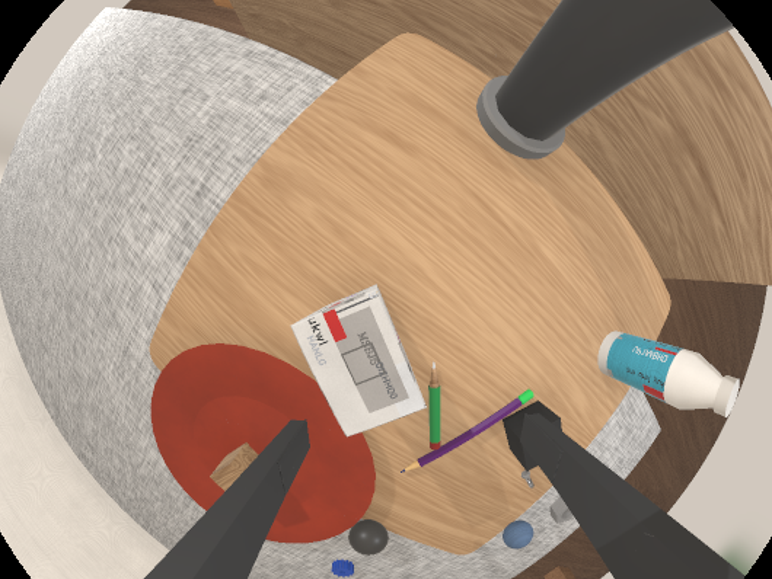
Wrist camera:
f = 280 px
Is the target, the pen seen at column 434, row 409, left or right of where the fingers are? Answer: right
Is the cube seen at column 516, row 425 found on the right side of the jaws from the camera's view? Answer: Yep.
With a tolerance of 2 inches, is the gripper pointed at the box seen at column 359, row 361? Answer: Yep.
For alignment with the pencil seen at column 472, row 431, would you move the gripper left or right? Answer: right
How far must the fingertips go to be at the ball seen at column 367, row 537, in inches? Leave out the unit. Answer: 8.1
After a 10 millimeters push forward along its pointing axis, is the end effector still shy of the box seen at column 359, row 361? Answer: Yep.
